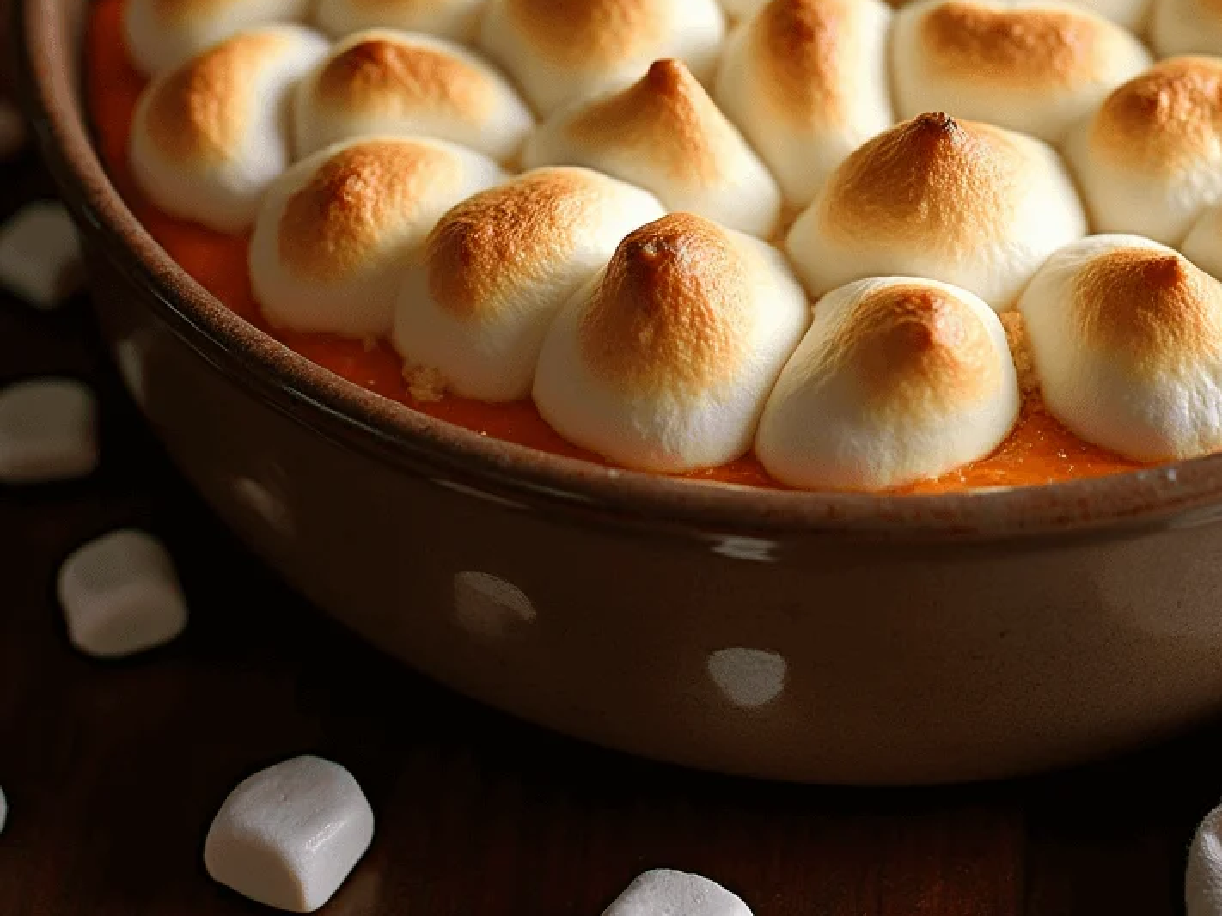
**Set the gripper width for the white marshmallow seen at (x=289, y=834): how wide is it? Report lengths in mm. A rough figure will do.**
18

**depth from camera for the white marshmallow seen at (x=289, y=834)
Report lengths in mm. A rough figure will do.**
415

